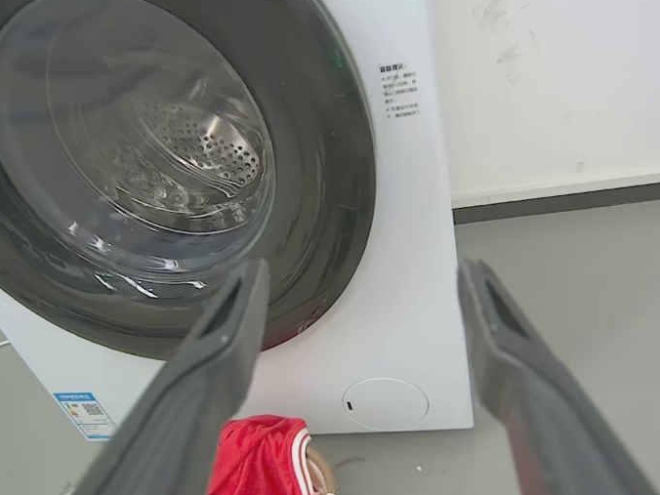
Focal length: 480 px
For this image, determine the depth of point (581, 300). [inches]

Around 33.2 inches.

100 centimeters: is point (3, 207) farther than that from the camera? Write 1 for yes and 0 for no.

0

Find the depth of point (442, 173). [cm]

Around 44.8 centimeters.

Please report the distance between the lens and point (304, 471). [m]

Around 0.533 meters.

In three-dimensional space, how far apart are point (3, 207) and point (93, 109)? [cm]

Around 14.9 centimeters.

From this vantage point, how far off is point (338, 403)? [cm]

Around 65.2 centimeters.

